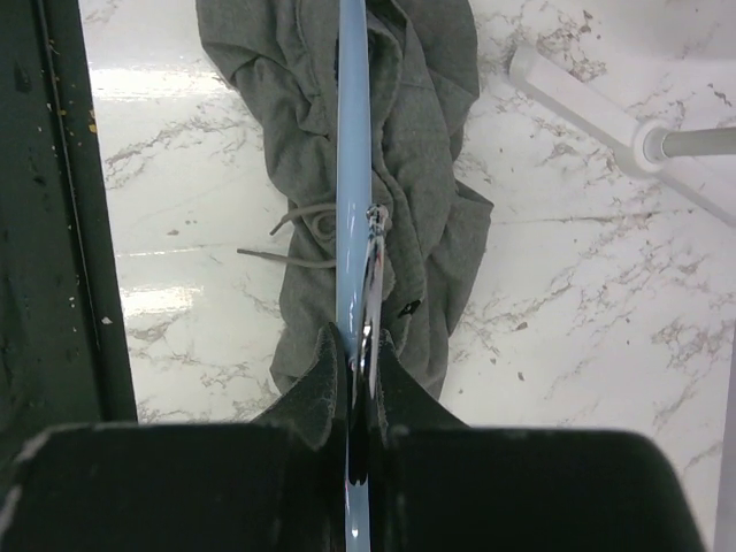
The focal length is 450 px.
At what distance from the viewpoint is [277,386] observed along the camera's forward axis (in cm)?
39.7

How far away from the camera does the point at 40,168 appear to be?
1.117 ft

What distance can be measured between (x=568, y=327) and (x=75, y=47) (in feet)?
1.74

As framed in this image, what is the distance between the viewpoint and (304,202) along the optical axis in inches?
14.16

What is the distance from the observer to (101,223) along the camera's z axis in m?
0.36

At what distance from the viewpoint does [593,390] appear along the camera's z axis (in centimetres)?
52.5

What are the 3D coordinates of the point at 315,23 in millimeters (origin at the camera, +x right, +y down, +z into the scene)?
(-35, -179, 315)

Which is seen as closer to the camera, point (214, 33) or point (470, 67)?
point (214, 33)

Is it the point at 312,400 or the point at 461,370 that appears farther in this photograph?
the point at 461,370

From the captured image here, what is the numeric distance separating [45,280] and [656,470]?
0.42 metres

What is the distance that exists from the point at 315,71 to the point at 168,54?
0.12 meters

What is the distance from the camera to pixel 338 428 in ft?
0.24

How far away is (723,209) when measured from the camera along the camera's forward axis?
52.0 centimetres

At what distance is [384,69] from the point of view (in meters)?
0.34

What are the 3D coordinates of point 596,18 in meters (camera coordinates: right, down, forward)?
(0.234, -0.262, 0.451)

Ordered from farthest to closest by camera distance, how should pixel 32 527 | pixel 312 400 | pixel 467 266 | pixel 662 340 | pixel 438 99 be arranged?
1. pixel 662 340
2. pixel 467 266
3. pixel 438 99
4. pixel 312 400
5. pixel 32 527

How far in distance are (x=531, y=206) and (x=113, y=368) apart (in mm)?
424
